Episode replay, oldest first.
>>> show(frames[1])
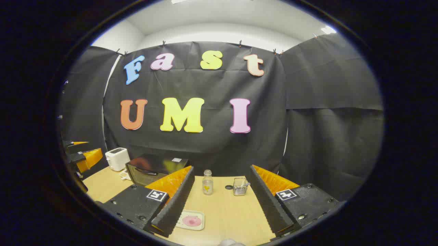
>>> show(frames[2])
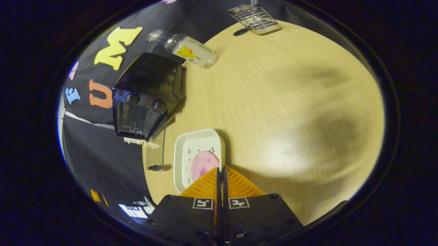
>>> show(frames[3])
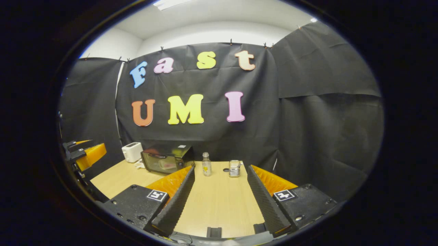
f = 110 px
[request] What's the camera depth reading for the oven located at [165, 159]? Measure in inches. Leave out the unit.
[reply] 24.7
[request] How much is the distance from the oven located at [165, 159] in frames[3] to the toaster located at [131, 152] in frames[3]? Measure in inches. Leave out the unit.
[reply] 19.9
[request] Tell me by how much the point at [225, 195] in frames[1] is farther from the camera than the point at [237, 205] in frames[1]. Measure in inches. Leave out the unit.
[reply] 3.6
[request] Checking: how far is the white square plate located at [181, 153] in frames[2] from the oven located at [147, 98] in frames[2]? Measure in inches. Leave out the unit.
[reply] 6.5
